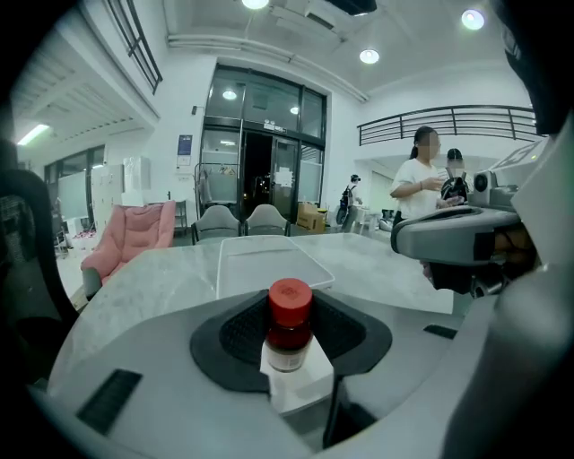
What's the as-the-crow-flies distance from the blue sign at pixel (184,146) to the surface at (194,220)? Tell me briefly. Best guess: 1.73 meters.
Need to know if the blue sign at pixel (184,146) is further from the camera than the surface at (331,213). No
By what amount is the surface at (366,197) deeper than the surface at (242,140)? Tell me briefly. Something like 2.25 meters.
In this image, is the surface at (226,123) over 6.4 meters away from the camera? No
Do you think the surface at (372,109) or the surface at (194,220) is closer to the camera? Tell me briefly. It's the surface at (194,220).
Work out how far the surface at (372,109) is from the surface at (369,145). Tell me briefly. It's about 1.51 meters.
